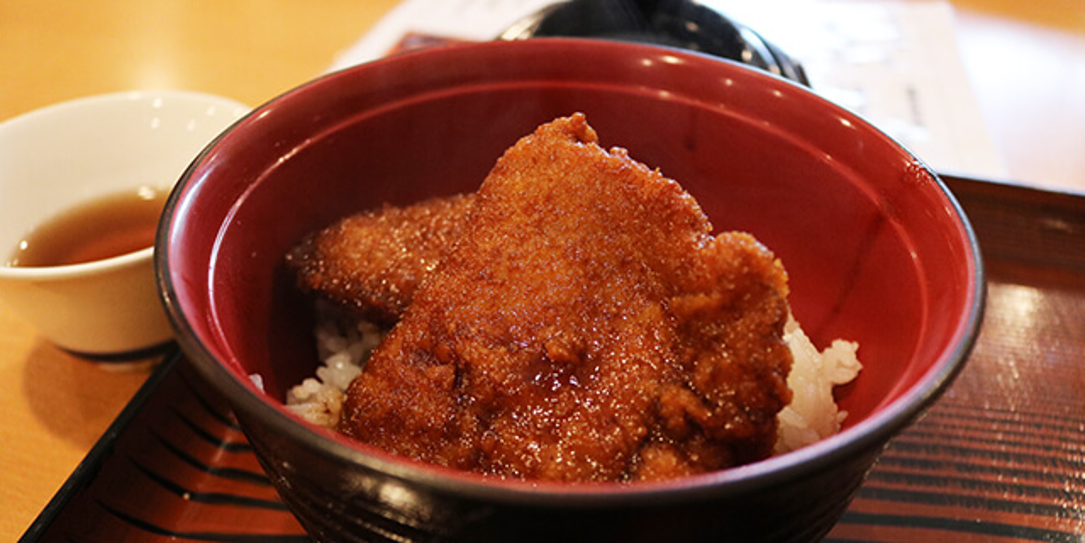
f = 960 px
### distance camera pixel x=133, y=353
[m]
It's 0.256 meters away.

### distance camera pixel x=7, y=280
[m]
It's 0.230 meters away.

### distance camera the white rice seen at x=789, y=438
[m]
It's 0.199 meters away.

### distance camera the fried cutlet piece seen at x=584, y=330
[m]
It's 0.183 meters away.

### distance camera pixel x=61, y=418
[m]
It's 0.247 meters away.

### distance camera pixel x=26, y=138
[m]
It's 0.285 meters away.

